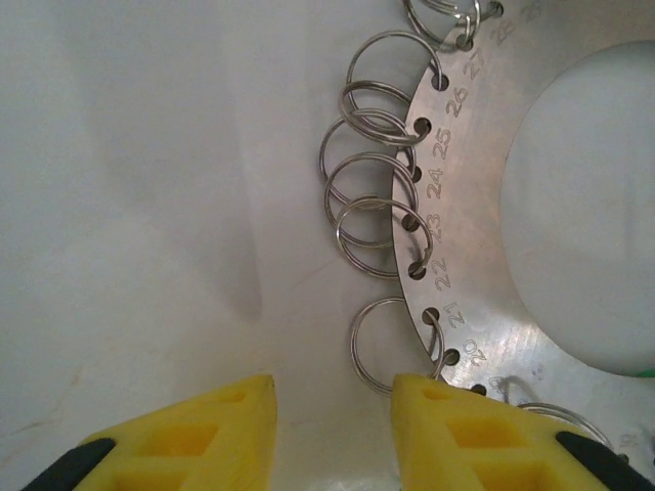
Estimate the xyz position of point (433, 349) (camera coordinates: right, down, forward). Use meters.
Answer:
(0.027, 0.027, 0.104)

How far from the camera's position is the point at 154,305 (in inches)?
3.82

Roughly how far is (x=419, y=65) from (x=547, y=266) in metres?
0.064

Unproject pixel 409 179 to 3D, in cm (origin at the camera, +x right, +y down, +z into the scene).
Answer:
(2.0, -1.6, 10.1)

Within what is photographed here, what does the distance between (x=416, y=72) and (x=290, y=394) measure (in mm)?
89

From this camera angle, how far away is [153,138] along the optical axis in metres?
0.097

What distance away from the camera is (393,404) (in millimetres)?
92

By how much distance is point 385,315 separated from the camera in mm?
103

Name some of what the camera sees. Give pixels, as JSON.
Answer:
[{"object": "keyring", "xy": [431, 242]}]

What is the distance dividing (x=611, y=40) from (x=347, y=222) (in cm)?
9.0

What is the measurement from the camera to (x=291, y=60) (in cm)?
10.1

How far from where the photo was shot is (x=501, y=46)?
10.7 cm

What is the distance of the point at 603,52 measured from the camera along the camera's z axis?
110 millimetres

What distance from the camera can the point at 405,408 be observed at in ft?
0.255

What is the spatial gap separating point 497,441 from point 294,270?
5.7 centimetres
